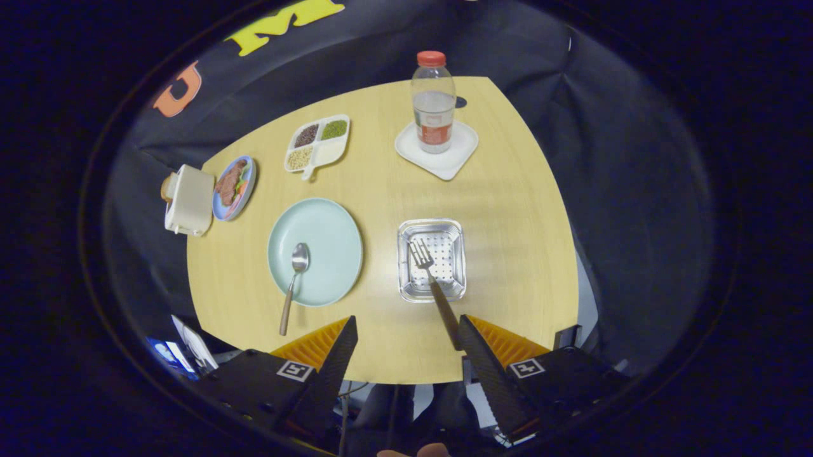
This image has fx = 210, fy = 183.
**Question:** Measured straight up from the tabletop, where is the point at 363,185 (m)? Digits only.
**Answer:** 0.000

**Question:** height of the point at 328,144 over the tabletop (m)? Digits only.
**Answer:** 0.016

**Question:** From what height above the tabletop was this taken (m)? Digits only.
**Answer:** 0.316

